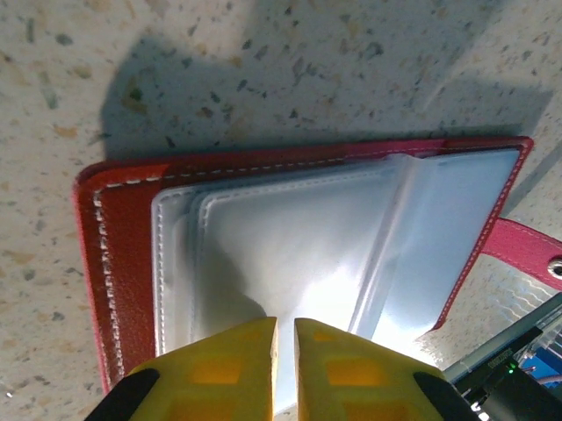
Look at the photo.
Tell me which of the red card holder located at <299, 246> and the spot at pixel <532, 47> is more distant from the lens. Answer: The spot at pixel <532, 47>
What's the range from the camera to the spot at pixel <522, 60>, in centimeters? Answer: 11.3 centimeters
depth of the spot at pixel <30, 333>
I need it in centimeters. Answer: 6.8 centimeters
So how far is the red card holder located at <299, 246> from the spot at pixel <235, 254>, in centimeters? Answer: 1.7 centimeters
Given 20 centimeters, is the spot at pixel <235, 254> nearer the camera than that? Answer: Yep
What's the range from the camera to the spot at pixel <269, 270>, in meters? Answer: 0.081 meters
